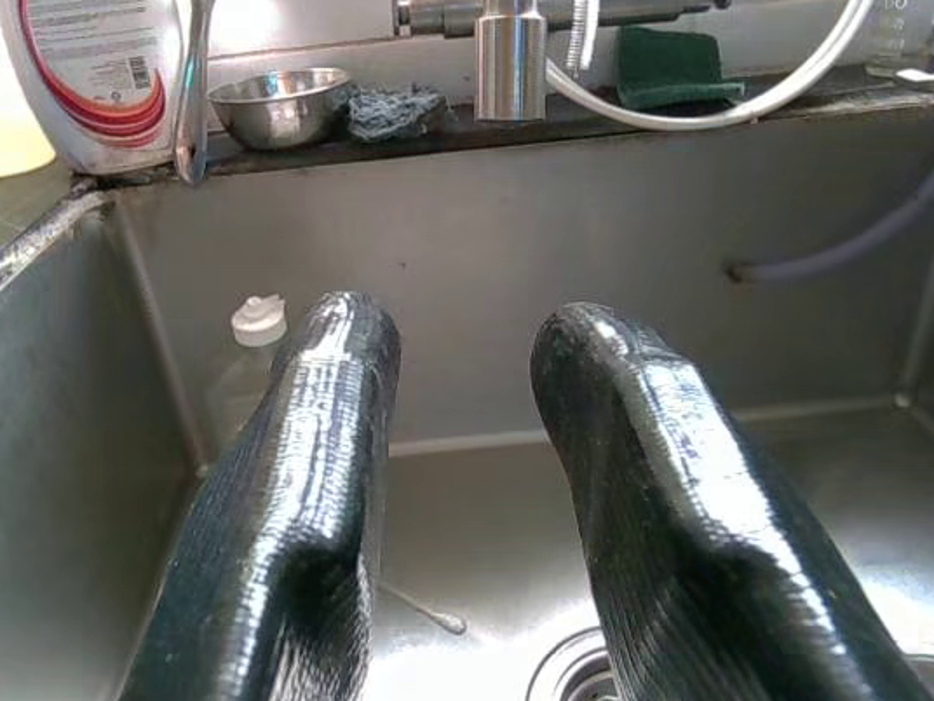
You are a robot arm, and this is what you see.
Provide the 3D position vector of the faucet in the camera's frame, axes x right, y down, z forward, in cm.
(2.9, -8.9, 22.0)
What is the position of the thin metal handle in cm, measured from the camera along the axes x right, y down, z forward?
(-13.3, -9.0, 40.3)
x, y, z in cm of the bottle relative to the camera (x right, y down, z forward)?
(-17.6, -14.5, 36.8)
